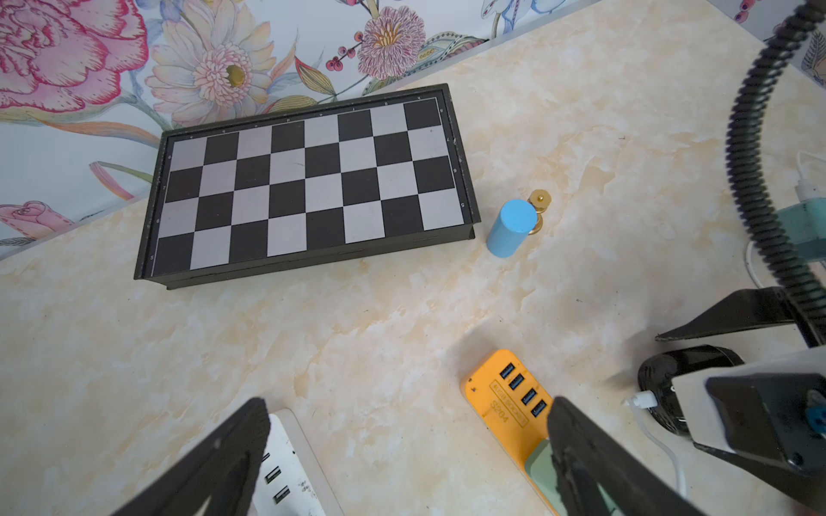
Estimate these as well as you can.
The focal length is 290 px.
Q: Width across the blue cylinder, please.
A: 27 millimeters
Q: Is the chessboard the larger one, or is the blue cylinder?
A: The chessboard
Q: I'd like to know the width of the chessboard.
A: 160 millimeters
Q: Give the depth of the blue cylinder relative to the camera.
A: 234 millimeters
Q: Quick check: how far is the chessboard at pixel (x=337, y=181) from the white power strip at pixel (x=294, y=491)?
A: 239 millimeters
